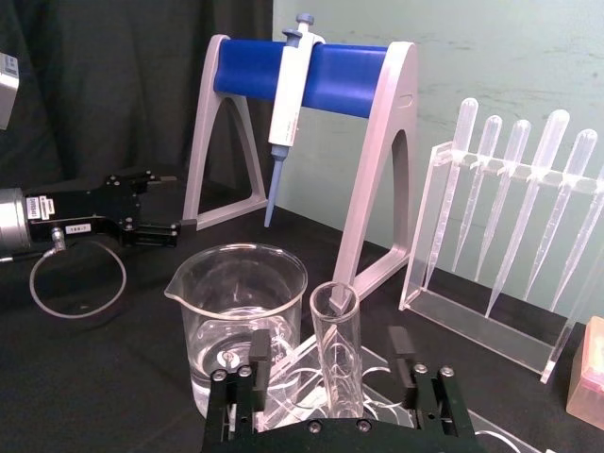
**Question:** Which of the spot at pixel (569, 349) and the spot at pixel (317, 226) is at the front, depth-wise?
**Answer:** The spot at pixel (569, 349).

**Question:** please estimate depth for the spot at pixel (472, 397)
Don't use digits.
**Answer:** Thirty-two centimetres.

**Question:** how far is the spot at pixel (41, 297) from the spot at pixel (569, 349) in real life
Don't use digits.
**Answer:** Fifty-seven centimetres.

